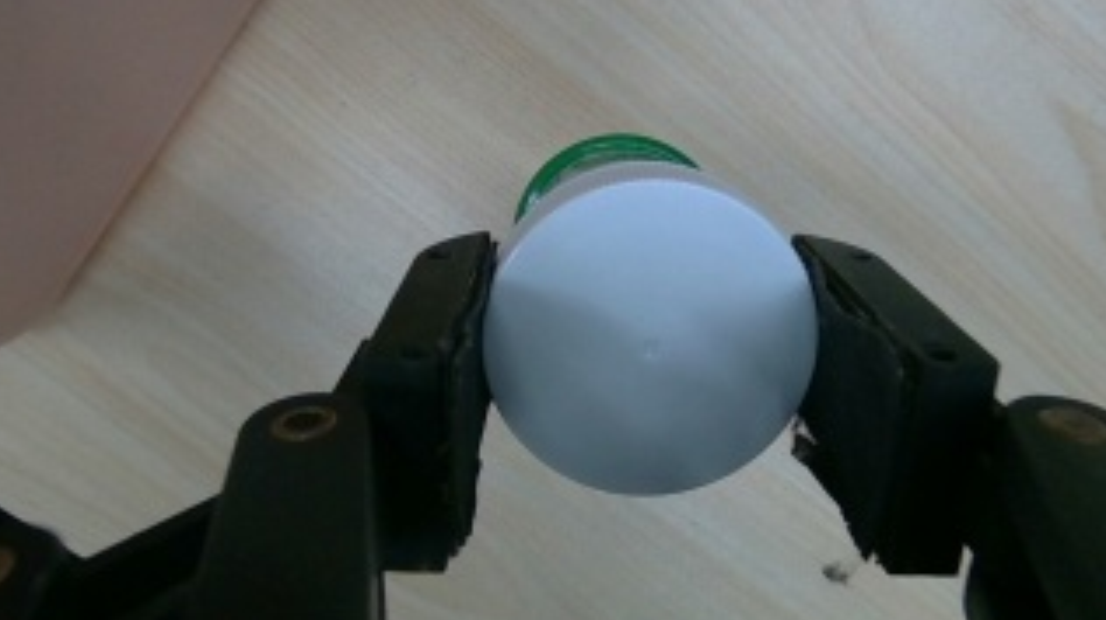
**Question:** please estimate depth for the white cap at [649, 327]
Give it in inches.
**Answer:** 3.5

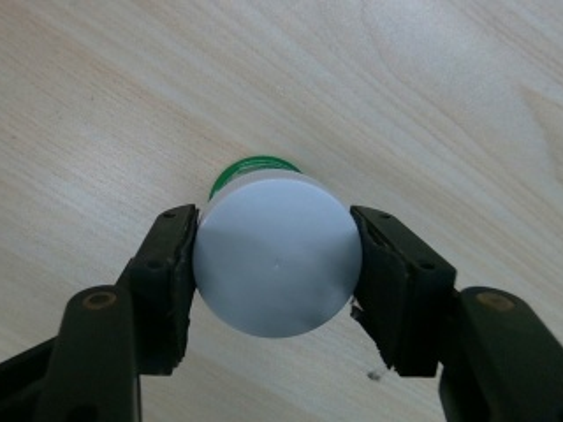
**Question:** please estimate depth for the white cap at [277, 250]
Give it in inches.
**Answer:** 3.4

